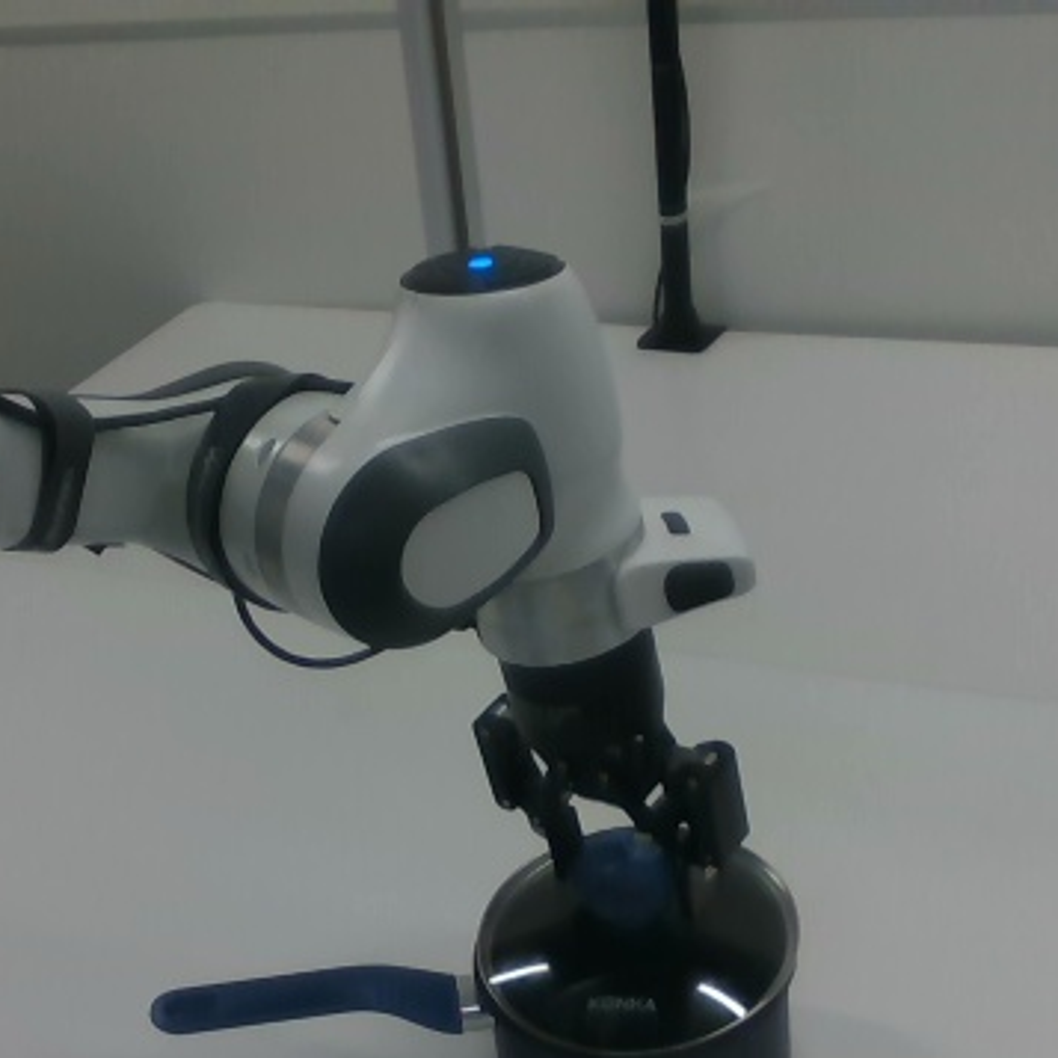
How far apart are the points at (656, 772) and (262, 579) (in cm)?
22.6
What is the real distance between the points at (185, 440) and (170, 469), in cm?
1.4
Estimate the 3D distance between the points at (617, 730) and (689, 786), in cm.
4.4
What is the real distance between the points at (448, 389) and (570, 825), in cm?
30.9
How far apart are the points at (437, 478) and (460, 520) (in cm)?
2.0
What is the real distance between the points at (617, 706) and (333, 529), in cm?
19.6
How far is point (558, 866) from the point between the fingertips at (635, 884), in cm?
4.2
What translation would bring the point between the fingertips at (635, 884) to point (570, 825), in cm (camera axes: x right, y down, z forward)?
-3.3, -3.0, 1.2
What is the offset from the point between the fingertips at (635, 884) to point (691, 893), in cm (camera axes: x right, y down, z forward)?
2.3, 0.0, -4.2
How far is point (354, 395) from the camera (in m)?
0.724
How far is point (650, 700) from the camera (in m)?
0.845
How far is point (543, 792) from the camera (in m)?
0.910
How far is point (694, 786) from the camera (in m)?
0.841
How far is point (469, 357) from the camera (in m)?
0.719
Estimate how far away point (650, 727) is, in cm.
85.0
